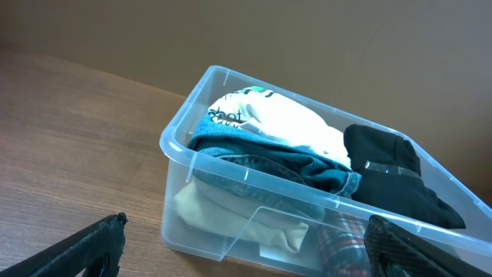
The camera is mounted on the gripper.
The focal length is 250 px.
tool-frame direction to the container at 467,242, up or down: down
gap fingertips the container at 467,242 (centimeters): 24
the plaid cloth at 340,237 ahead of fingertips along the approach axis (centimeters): 11
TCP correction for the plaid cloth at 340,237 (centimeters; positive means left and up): (-9, -12)
